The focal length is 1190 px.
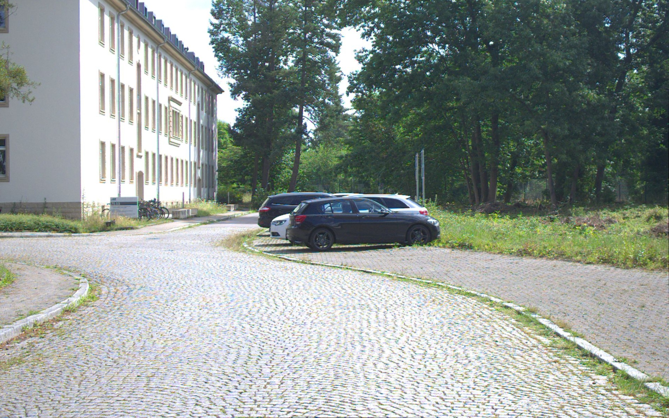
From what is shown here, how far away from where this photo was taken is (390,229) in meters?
32.6

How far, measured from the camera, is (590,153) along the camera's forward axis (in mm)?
69288

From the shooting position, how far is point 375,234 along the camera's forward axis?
32576mm

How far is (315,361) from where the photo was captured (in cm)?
1082

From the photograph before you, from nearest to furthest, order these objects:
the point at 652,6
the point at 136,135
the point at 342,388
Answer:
1. the point at 342,388
2. the point at 136,135
3. the point at 652,6

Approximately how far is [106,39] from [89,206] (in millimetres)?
9164

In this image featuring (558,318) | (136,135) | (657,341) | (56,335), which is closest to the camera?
(657,341)

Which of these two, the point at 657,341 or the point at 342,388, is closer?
the point at 342,388

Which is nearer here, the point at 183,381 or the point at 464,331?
the point at 183,381

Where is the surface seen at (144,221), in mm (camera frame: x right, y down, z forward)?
(-8403, 735, 53504)

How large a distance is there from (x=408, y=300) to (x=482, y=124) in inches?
2313

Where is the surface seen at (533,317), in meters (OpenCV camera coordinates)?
(2.57, 1.43, 15.26)

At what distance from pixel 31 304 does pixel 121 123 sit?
48688 mm

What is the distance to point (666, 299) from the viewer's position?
17271 mm

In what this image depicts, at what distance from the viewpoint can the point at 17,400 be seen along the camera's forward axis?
29.3ft

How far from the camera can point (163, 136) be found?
79.2 metres

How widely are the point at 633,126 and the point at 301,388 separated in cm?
7146

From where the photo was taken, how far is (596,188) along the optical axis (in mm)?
77639

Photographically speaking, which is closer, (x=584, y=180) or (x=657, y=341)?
(x=657, y=341)

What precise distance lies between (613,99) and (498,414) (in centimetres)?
6112

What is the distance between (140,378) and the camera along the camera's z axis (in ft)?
32.4

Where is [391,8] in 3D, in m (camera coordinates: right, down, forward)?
(3.78, -12.55, 76.86)

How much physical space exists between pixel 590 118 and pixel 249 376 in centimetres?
6271
